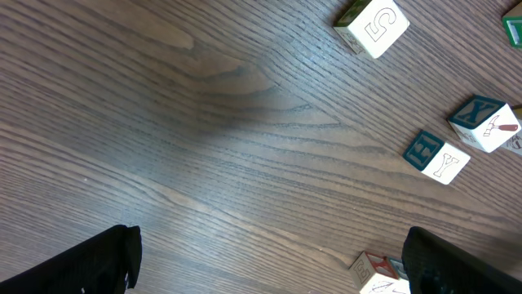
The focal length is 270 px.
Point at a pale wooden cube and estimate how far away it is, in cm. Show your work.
Pixel: (484, 123)
Edges: (468, 101), (502, 144)
Span in pixels = √((502 - 468)² + (144 - 101)²) = 55 px
Real span ≈ 4.2 cm
Depth = focal length · real span / span in pixels = 270 · 4.2 / 55 = 20.6 cm
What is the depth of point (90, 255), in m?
0.071
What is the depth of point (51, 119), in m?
0.198
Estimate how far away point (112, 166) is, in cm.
21.8
